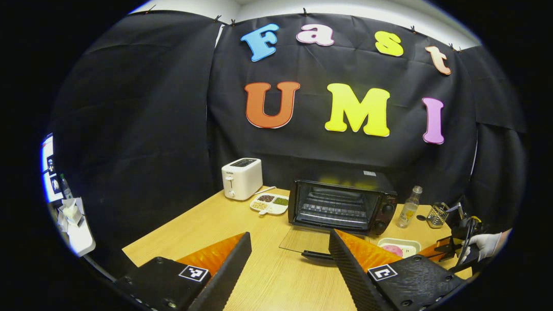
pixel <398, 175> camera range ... 668 mm.
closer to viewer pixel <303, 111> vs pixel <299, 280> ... Pixel <299, 280>.
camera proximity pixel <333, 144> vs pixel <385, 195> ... Pixel <385, 195>.
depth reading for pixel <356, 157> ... 733 mm.
